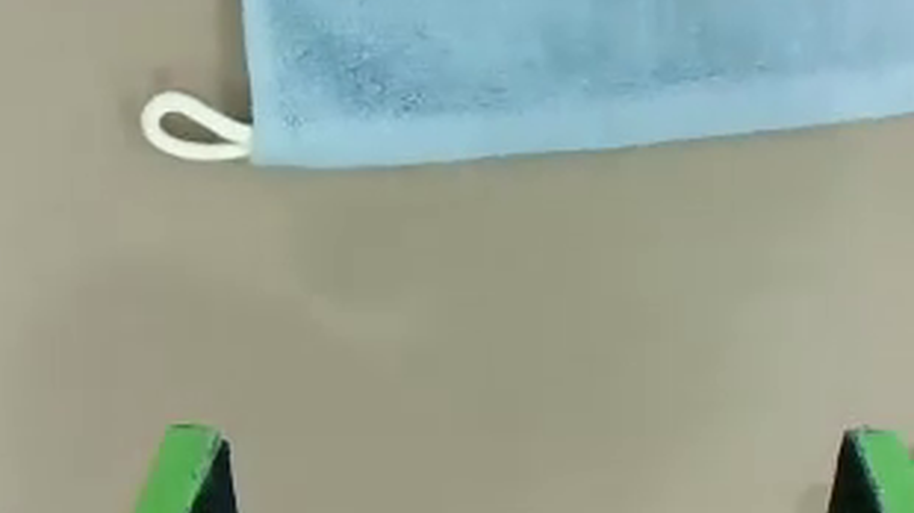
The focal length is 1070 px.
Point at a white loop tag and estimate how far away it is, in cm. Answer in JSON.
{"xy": [237, 137], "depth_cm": 29.7}
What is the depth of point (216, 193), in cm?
30.4
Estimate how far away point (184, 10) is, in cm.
28.2
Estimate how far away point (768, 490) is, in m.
0.432
